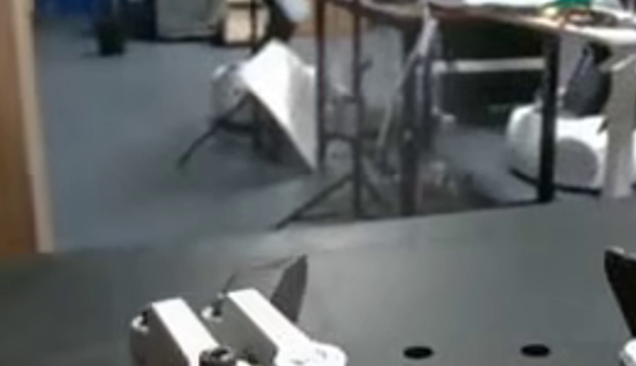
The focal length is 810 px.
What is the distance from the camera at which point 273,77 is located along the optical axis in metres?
3.460

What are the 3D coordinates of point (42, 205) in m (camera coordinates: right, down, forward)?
(-0.344, 0.023, 1.094)

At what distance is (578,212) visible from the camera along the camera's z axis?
28.18 inches

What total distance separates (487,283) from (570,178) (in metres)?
2.525

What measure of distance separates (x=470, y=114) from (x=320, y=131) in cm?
101.7

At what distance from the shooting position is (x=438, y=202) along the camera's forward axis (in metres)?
2.964

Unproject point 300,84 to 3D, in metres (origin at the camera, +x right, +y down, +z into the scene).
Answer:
(-0.068, -0.442, 3.618)

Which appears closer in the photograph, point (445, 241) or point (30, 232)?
point (445, 241)

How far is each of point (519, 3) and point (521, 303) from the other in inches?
62.00

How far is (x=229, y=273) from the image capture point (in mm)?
622

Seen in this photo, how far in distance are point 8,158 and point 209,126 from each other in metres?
2.847

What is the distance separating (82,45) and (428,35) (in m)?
4.344

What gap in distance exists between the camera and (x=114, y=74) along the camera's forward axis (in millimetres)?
5181

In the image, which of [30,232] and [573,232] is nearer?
[573,232]

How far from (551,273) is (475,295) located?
7.1 centimetres

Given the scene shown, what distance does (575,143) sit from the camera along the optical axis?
114.01 inches

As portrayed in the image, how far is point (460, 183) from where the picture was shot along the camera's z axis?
319.6 centimetres

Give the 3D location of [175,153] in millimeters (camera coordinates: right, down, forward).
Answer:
(-607, -140, 3655)

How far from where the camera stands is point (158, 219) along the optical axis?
9.726 feet

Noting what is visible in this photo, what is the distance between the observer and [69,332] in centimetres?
55.1
